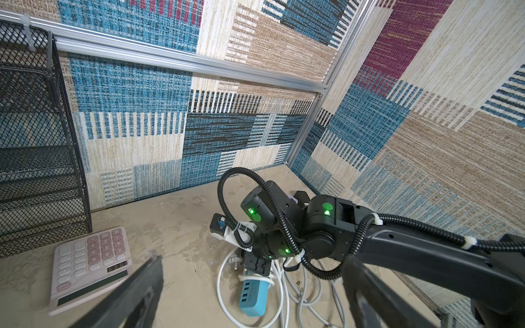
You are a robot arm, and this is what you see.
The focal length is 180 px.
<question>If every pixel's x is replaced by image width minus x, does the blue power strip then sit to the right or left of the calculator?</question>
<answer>left</answer>
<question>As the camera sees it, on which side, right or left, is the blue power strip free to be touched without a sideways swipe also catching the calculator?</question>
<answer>right</answer>
